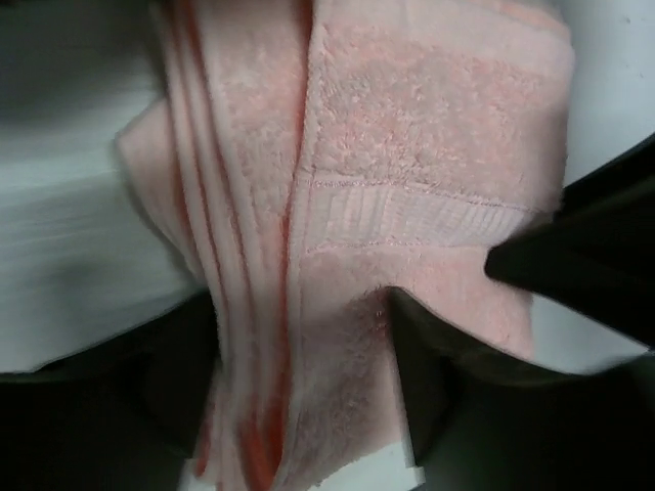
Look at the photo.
Give the depth of the spot at pixel [185, 348] relative to the camera.
(A) 2.6 inches
(B) 4.2 inches
(B) 4.2 inches
From where this photo was taken, how far away is the spot at pixel [598, 87]?
(A) 17.0 inches
(B) 8.5 inches
(B) 8.5 inches
Distance of the spot at pixel [40, 211] from the lens?
(A) 2.4 inches
(B) 4.7 inches
(C) 17.8 inches
(D) 9.1 inches
(B) 4.7 inches
Need depth of the spot at pixel [345, 339] from the camera.
(A) 9.8 inches
(B) 5.5 inches
(B) 5.5 inches
